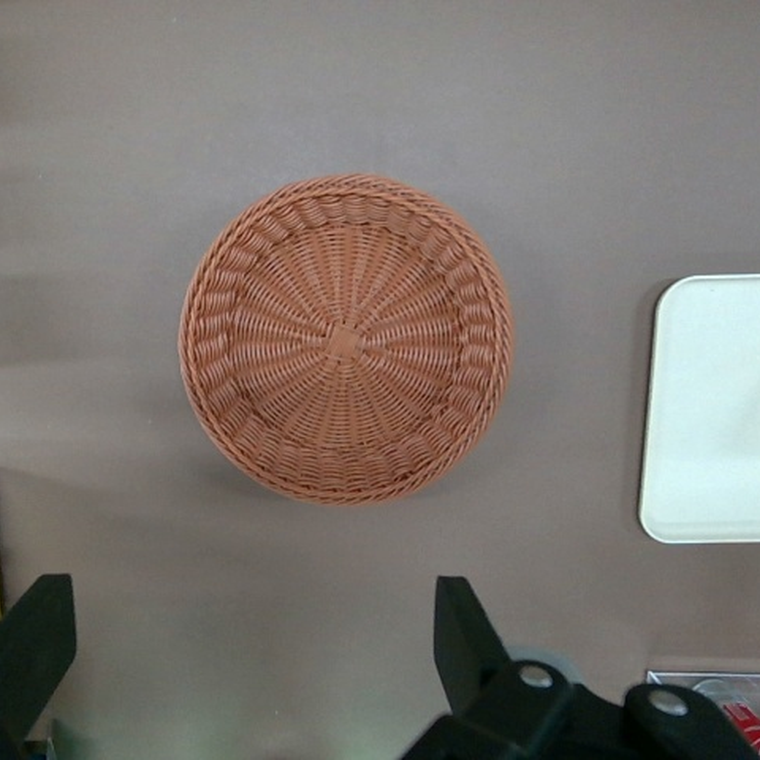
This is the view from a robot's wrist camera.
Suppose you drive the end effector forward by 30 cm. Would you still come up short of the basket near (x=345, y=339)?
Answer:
yes
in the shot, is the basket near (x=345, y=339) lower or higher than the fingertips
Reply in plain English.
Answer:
In the shot, the basket near (x=345, y=339) appears higher than the fingertips.
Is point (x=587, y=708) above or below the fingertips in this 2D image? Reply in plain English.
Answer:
In the 2D image, point (x=587, y=708) is below the fingertips.
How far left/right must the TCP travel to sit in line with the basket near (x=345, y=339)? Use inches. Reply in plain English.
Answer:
Measured left/right from the fingertips, the basket near (x=345, y=339) sits 2.1 in to the right.
